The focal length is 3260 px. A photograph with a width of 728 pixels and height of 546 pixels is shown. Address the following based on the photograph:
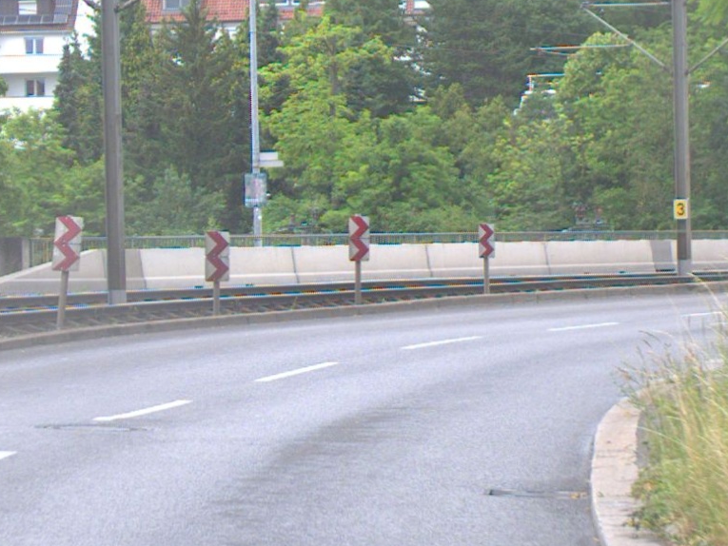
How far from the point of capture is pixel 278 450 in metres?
19.7

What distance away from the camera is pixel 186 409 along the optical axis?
23675mm

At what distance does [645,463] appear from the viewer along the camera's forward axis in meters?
18.7

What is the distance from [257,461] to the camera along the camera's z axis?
18857mm

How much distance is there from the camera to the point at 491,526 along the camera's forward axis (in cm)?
1527

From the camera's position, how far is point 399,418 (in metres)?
22.9

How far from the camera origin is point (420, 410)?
24155 millimetres

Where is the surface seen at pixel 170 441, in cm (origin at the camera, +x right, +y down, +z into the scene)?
(-120, 104, 2017)

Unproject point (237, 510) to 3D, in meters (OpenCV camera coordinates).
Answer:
(-0.61, 1.14, 15.81)

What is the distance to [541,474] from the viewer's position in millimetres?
18727

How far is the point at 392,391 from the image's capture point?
87.4ft
